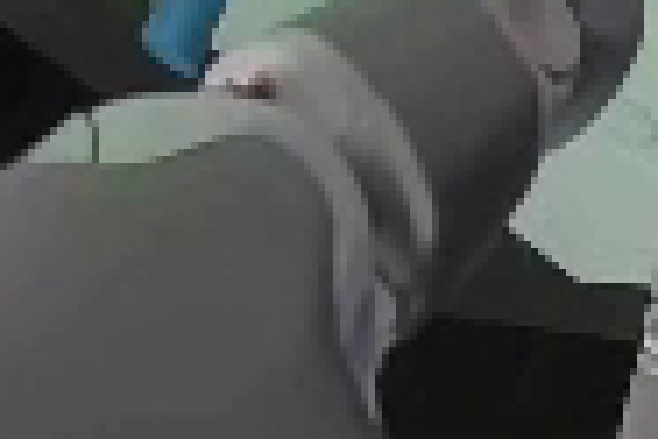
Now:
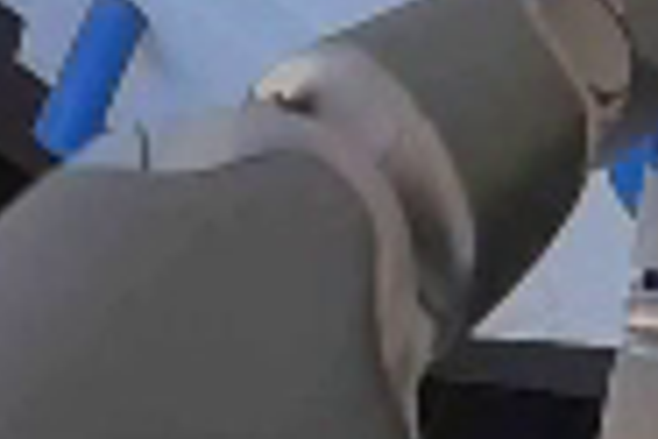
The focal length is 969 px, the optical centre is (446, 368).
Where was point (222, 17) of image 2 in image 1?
out of view
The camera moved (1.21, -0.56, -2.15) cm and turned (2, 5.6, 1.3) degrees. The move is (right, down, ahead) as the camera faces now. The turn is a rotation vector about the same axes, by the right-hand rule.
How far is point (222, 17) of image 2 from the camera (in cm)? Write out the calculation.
Match in image 1: out of view, so can't triangulate
Estimated depth ~ 24.9 cm
